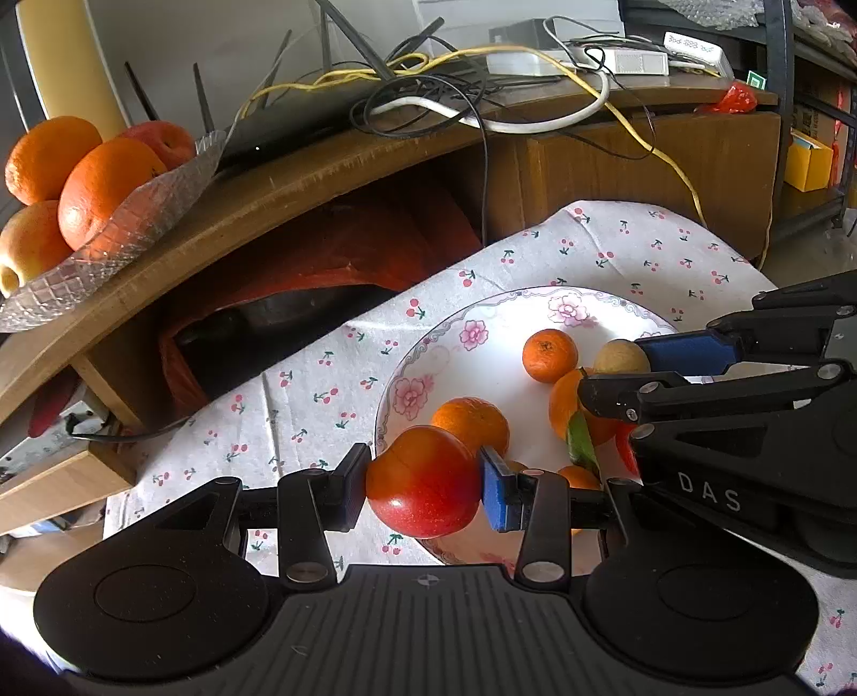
Q1. Would a camera move just long enough to touch the red apple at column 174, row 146 be too short to touch the tomato at column 423, row 486?
A1. No

Q2. Could the gripper sweep through the whole left half of the photo and hit the red apple?
A2. Yes

Q3. From the camera's view, a person staring at the tomato at column 423, row 486 hears 'look at the red apple'. Which way do they turn, right or left?
A3. Left

Q4. Would `dist(the tomato at column 423, row 486) < dist(the red apple)` evaluate to true, with dist measured from the camera?
A4. Yes

